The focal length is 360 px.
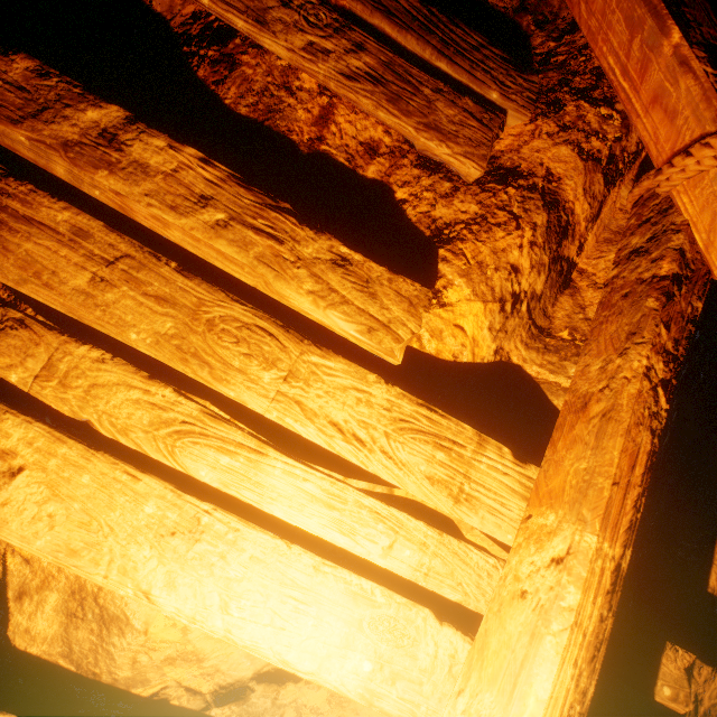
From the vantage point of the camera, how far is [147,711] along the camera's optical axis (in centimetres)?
123

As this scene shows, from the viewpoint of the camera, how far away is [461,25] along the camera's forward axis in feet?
4.18

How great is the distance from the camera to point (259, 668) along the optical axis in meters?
1.37

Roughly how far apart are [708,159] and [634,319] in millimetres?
400

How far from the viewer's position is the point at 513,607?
0.80 metres

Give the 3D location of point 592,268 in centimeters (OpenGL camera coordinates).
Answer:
(89, 34, -137)

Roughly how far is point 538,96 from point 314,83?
2.62ft

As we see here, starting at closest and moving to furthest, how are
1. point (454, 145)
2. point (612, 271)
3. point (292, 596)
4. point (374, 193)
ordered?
point (292, 596) < point (612, 271) < point (454, 145) < point (374, 193)

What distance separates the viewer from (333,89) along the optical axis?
1165 mm

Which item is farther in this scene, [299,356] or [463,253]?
[463,253]

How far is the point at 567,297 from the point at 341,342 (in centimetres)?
91

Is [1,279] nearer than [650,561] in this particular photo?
Yes

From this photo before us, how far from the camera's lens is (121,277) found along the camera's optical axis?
0.91 m

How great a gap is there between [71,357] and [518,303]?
1.32 m

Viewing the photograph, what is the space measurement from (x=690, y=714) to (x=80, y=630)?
221cm

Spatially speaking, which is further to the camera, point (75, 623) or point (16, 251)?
point (75, 623)

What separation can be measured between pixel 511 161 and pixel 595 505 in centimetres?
110

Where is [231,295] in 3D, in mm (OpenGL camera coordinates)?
(-342, 170, -963)

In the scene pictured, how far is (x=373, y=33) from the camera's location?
1.23 metres

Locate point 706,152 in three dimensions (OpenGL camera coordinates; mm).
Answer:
(820, 484, -845)

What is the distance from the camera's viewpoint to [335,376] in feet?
3.22

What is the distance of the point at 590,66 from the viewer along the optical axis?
1.22 meters

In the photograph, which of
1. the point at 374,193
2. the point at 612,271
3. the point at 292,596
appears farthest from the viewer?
the point at 374,193
